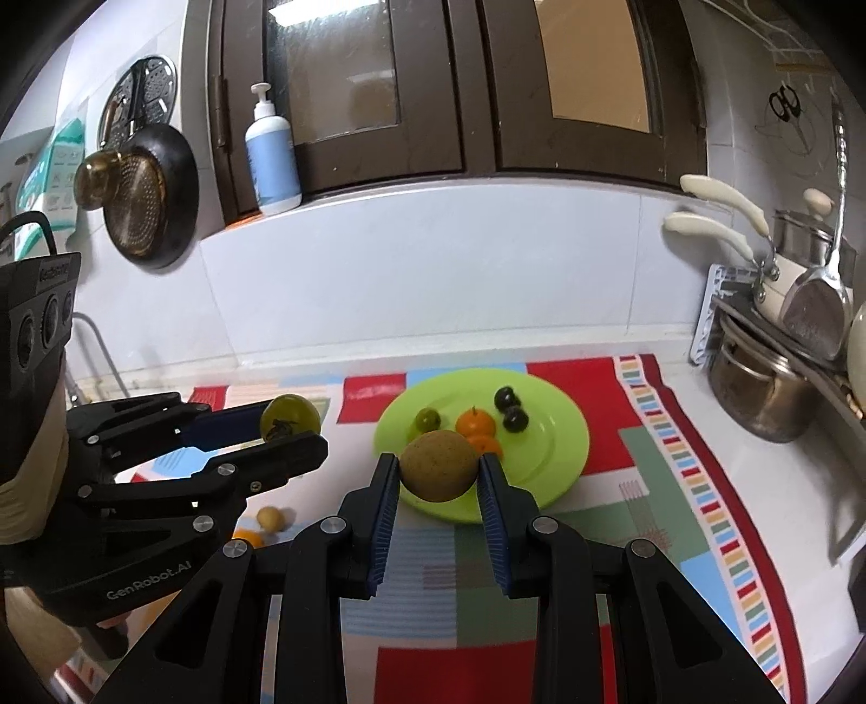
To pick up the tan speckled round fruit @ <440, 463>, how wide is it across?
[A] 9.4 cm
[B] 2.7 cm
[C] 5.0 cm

[B]

